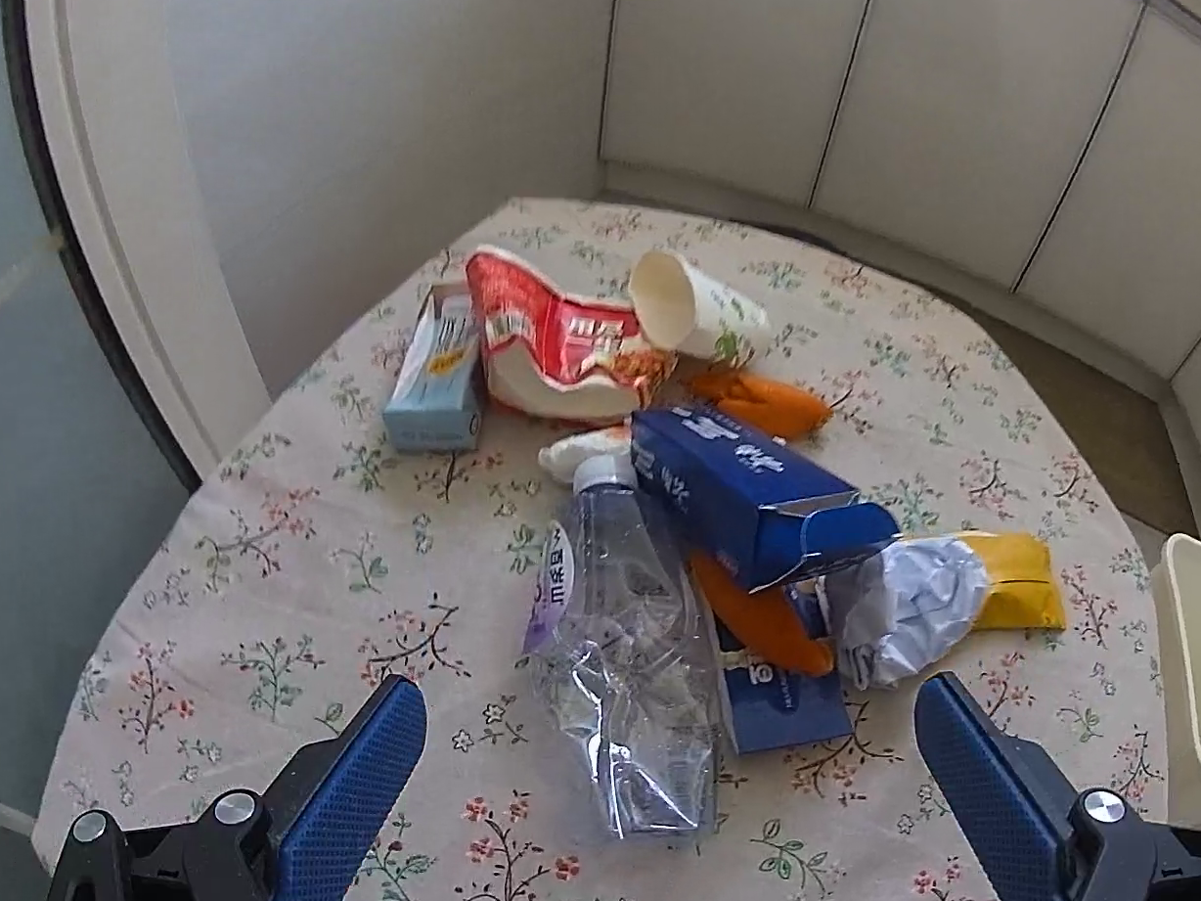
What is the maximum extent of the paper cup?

89mm

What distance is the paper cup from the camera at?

323mm

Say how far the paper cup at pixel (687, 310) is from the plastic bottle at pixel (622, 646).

188mm

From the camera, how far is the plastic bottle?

238mm

